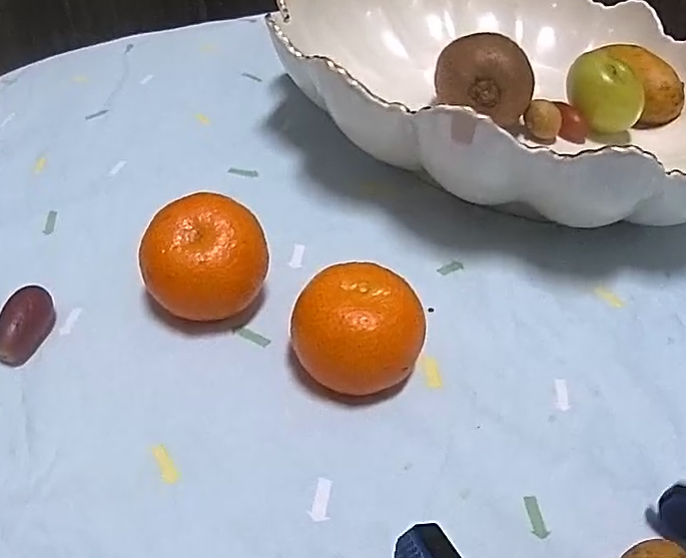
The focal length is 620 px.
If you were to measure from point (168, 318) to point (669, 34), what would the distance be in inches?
21.52

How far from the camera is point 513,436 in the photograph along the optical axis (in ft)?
0.65

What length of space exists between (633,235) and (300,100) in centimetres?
20.6

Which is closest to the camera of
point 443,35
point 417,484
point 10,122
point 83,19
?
point 417,484

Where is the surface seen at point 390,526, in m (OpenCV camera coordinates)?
(0.016, 0.071, 0.171)

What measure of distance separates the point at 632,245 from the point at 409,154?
0.12 m

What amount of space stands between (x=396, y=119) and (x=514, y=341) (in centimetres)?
9.7

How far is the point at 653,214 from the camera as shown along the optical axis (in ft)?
0.82

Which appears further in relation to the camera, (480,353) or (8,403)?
(480,353)

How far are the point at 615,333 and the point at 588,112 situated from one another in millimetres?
150

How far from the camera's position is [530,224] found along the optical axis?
0.941 feet

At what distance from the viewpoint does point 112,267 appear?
9.75 inches

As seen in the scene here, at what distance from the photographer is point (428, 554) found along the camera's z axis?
0.339 feet

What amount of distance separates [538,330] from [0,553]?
208mm

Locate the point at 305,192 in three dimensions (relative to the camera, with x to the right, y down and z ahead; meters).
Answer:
(-0.017, -0.041, 0.296)

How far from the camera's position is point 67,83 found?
390 millimetres

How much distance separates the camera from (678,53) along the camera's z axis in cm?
35.3

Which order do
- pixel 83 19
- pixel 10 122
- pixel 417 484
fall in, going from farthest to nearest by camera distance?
pixel 83 19 > pixel 10 122 > pixel 417 484

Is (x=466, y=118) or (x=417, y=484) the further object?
(x=466, y=118)

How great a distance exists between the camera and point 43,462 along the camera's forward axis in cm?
17.5

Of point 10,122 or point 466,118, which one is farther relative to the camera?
point 10,122

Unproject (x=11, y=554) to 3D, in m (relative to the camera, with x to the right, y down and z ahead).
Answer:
(-0.096, 0.081, 0.149)

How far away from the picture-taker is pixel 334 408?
203 millimetres
